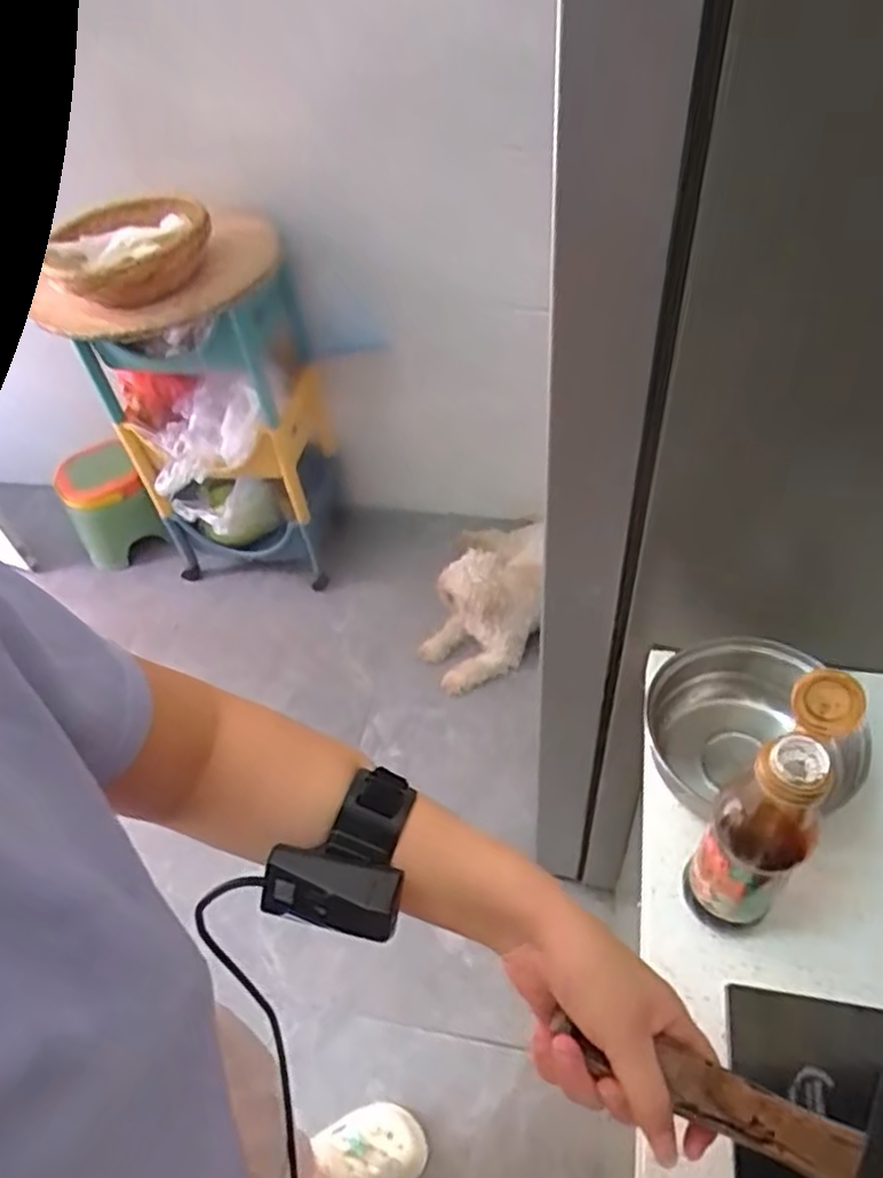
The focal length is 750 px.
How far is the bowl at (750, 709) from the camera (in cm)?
67.7
